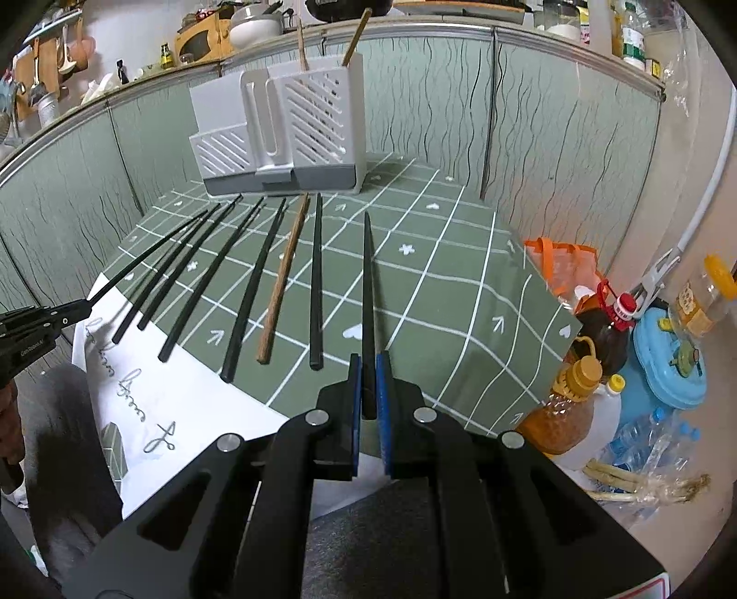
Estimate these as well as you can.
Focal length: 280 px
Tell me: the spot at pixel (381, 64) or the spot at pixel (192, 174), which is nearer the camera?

The spot at pixel (381, 64)

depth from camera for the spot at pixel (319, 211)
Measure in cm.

31.0 cm

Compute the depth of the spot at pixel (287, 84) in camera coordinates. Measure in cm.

24.2 cm

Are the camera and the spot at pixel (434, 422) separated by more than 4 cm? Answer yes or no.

Yes

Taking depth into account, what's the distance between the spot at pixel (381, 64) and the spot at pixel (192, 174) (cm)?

71.0 cm

